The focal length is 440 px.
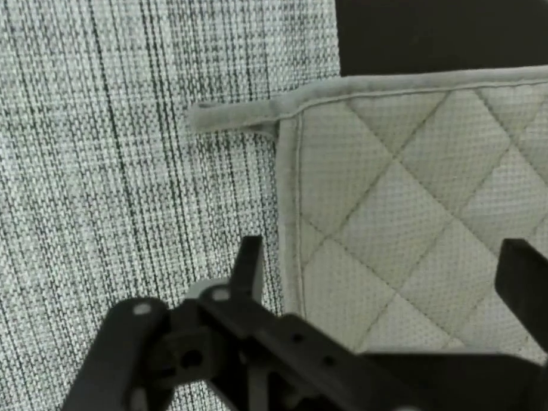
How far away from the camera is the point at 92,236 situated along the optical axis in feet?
0.631

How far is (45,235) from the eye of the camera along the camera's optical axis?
0.614ft

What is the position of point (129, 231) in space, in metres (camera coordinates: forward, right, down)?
(0.196, -0.063, 0.011)

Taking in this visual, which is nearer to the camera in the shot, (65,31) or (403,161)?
(65,31)

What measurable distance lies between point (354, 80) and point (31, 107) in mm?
134

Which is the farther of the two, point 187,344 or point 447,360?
point 187,344

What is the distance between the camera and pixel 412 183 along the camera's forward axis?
22.0cm

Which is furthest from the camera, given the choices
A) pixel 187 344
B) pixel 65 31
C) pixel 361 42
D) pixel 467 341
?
pixel 467 341

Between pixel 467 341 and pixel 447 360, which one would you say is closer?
pixel 447 360

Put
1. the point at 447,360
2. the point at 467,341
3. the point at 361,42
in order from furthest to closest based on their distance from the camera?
the point at 467,341
the point at 361,42
the point at 447,360

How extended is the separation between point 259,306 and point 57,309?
12.5cm

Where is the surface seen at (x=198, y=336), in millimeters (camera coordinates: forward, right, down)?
(112, -19, 33)

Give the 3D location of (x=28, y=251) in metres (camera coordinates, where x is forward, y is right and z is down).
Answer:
(0.187, -0.101, 0.019)

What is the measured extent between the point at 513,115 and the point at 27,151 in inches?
9.13

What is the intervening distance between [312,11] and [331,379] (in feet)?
0.543

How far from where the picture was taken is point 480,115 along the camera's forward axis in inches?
8.72

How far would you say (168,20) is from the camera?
180mm

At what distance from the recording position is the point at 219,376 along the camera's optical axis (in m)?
0.116

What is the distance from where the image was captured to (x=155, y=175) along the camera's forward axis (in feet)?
0.634

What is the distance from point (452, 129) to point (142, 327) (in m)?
0.181

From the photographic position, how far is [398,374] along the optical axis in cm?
8.6

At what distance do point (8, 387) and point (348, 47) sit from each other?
8.45 inches

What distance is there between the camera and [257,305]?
110 mm
